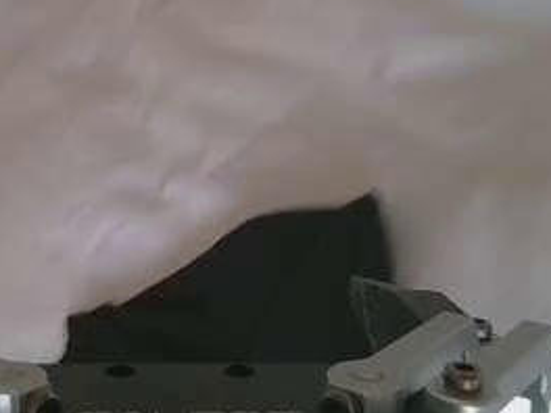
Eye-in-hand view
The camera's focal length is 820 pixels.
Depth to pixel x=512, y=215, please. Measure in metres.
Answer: ~0.305 m.
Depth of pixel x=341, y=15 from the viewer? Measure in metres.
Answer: ~0.447 m.
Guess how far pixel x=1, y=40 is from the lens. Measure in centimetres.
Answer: ~76.7 cm.
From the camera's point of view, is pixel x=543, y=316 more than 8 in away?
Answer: Yes.
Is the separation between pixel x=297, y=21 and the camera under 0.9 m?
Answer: Yes.
